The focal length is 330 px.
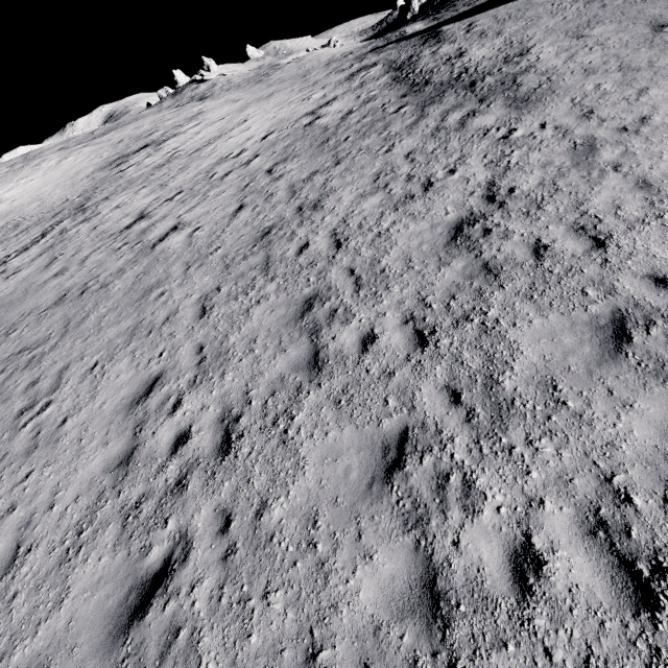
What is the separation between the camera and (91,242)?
14.5m

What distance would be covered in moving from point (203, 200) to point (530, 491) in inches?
581

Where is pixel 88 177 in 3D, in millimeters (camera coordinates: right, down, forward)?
(-15788, -10023, 21453)

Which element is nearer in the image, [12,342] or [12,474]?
[12,474]

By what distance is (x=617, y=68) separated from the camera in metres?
11.2

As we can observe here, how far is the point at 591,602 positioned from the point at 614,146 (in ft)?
33.3

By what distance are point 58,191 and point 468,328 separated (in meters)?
26.3

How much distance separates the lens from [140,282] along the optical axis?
11.0m

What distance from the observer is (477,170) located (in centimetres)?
966

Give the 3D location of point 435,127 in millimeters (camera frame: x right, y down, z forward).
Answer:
(3732, -7561, 12250)

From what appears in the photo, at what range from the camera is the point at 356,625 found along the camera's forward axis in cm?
391

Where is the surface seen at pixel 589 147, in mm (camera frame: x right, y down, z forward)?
(6733, -4916, 8812)

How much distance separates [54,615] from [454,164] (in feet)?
43.8

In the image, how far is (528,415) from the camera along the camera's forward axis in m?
4.95

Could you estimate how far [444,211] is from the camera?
886 cm

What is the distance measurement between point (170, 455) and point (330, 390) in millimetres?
3265

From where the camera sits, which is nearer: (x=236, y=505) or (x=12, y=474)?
(x=236, y=505)

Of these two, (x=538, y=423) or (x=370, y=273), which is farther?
(x=370, y=273)

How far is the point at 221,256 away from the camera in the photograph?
1063 centimetres

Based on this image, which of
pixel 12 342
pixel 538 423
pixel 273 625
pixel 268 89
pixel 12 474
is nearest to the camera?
pixel 273 625

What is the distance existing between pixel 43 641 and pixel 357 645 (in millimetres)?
4626

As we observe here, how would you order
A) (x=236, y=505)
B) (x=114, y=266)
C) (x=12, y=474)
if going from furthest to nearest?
(x=114, y=266)
(x=12, y=474)
(x=236, y=505)

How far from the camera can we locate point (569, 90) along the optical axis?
11.2 meters
